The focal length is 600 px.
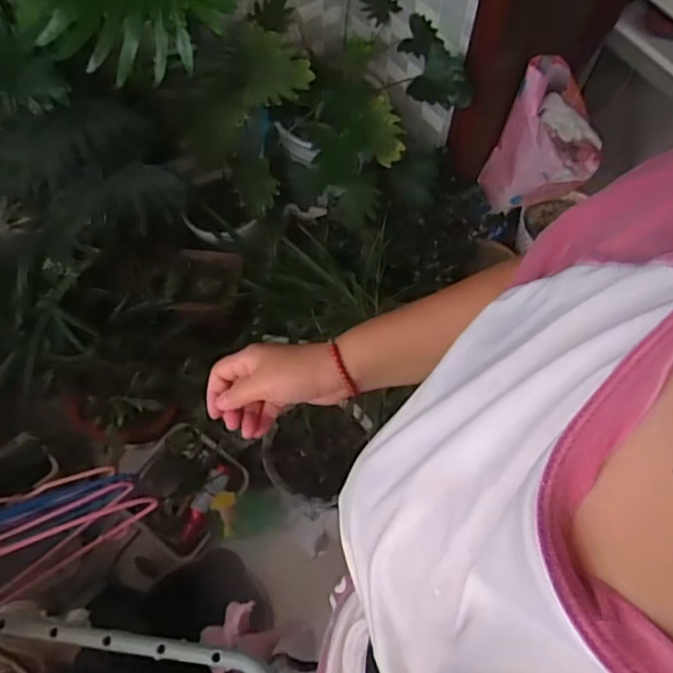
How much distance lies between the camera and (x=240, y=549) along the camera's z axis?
4.330 ft

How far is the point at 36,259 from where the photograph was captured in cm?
150.7

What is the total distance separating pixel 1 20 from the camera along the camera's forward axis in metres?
1.011

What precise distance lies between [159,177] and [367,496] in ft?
3.349

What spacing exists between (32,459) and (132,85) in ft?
2.753

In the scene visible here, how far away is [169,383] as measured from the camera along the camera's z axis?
1.330 m

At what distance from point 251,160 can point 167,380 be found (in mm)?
575

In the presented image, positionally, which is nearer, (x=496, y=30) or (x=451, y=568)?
(x=451, y=568)

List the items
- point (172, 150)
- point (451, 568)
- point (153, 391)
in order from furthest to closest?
point (172, 150) > point (153, 391) > point (451, 568)

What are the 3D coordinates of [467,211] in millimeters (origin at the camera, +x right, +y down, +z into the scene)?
(338, -324, 1544)

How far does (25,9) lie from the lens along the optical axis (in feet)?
3.284

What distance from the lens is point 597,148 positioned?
1.494 meters

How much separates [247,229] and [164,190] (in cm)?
30.2

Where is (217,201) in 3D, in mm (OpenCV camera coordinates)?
(-311, -351, 1563)

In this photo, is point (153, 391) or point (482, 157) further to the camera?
point (482, 157)

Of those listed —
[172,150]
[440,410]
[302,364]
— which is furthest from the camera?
[172,150]

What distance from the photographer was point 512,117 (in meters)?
1.434

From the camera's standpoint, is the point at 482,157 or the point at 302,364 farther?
the point at 482,157

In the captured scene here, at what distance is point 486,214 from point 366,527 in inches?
53.77

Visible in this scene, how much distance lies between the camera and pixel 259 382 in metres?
0.515

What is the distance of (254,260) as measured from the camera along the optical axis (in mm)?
1505

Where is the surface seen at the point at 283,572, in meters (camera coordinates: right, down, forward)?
(-0.116, 0.518, 1.316)

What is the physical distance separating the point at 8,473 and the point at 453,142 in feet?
4.258
